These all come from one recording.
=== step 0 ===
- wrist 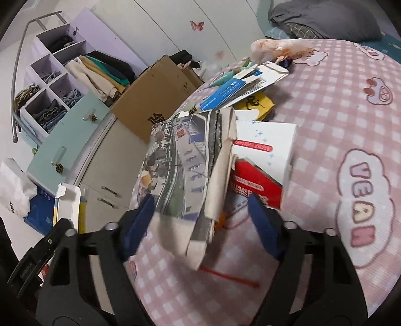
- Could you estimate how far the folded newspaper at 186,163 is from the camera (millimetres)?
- ~134 millimetres
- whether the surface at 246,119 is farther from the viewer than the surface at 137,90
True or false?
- false
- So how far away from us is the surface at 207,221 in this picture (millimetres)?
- ~102 millimetres
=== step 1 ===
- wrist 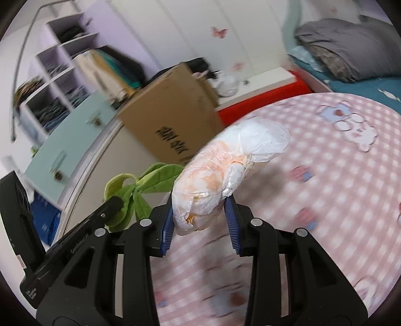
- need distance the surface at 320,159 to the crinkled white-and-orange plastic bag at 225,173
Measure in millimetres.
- ~164 millimetres
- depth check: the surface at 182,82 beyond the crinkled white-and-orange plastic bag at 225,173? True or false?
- true
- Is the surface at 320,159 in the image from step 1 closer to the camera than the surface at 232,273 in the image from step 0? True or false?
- false
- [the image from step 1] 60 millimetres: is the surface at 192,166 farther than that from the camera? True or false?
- true
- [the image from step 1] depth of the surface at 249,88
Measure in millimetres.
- ~1077 millimetres
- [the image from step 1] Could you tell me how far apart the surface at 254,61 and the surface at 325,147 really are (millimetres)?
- ~1259 millimetres
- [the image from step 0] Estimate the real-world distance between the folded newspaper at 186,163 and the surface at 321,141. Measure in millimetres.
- ~129 millimetres
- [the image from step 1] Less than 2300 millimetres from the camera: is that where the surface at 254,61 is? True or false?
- true
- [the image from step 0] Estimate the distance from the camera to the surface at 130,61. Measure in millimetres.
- ~1152 millimetres
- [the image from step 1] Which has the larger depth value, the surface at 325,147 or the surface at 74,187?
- the surface at 74,187
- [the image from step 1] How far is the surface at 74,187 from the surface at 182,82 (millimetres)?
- ~802 millimetres
